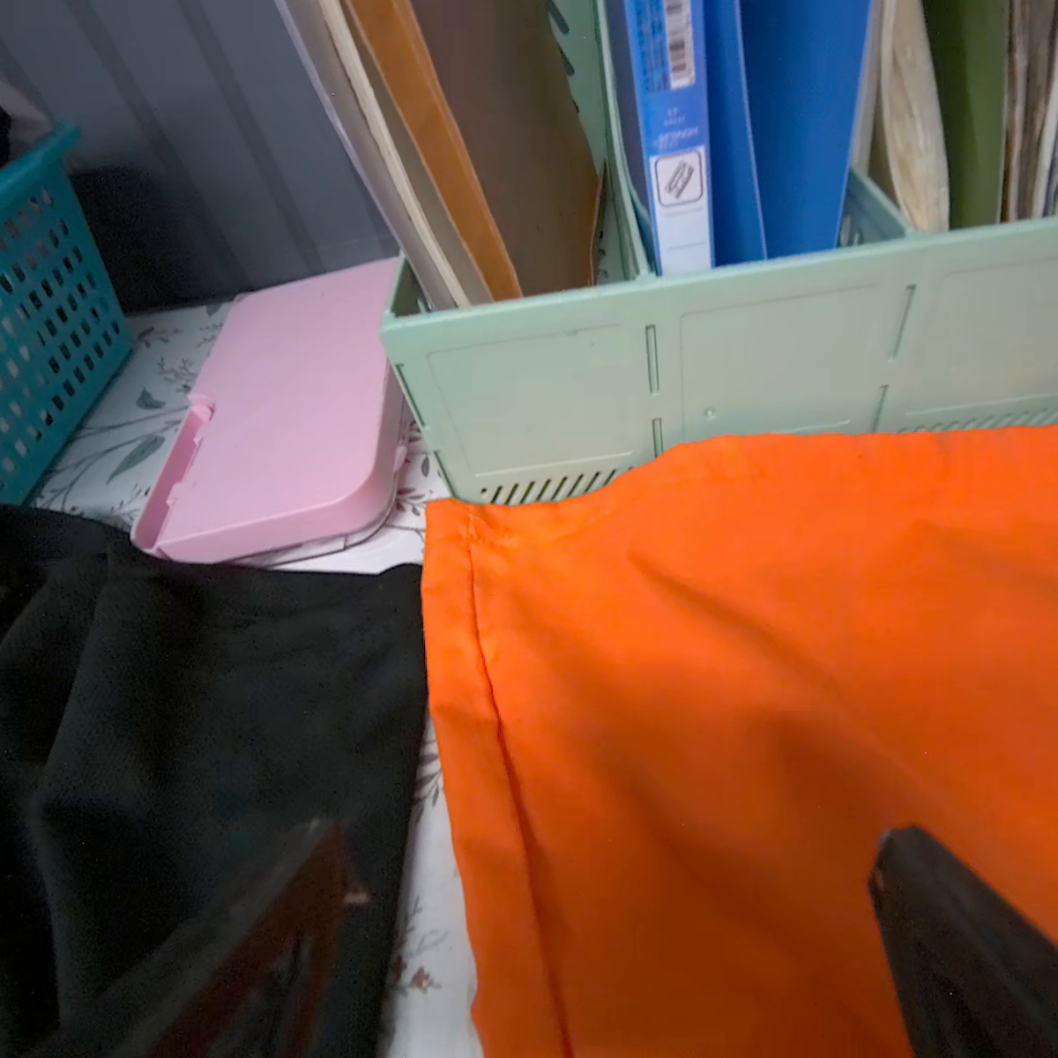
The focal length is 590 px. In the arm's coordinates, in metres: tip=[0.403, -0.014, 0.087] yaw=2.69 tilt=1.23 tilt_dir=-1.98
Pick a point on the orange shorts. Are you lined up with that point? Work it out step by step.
Orange shorts: at (937, 641)
Going straight down, the gripper lands at: (649, 952)
Gap right in the image ≈ 0.091 m
Gap up in the image ≈ 0.073 m
Image right, in the arm's axes = (cos(yaw), sin(yaw)) = (cos(2.69), sin(2.69)) = (-0.900, 0.436)
Image up, in the arm's axes = (-sin(yaw), cos(yaw)) = (-0.436, -0.900)
Move = gap right × image right + gap up × image up = 0.091 × (-0.900, 0.436) + 0.073 × (-0.436, -0.900) = (-0.114, -0.026) m
Goal = tip + move = (0.403, -0.014) + (-0.114, -0.026) = (0.289, -0.040) m
Length of the move = √((-0.114)² + (-0.026)²) = 0.117 m
Lined up (within 0.02 m)? 0.117 ≥ 0.02, so no
